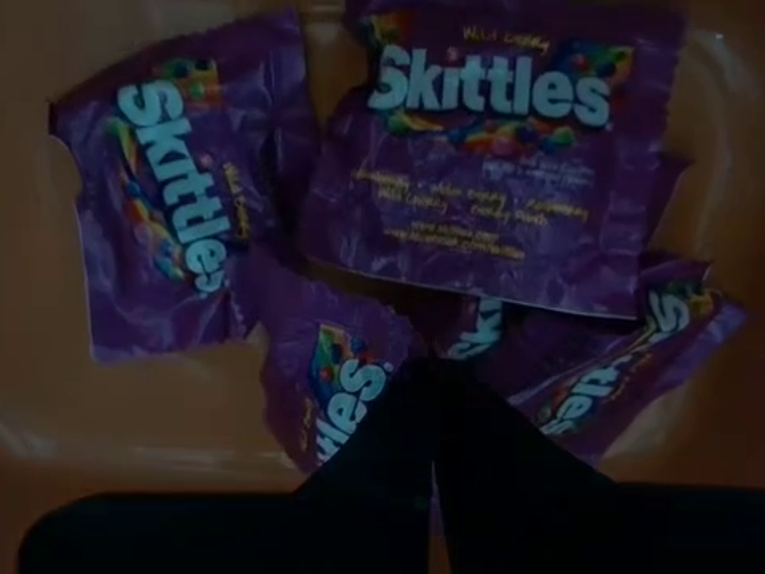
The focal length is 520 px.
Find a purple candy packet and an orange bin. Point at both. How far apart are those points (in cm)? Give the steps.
Purple candy packet: pixel (163, 126), depth ≈ 12.9 cm
Orange bin: pixel (3, 428), depth ≈ 17.0 cm
Gap in the image plane ≈ 11.1 cm
Depth gap = 17.0 − 12.9 = 4.1 cm
Total distance = √(gap in the image plane² + depth gap²) = √(11.1² + 4.1²) = 11.8 cm
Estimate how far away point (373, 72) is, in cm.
12.1
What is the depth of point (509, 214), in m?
0.124
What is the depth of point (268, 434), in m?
0.171
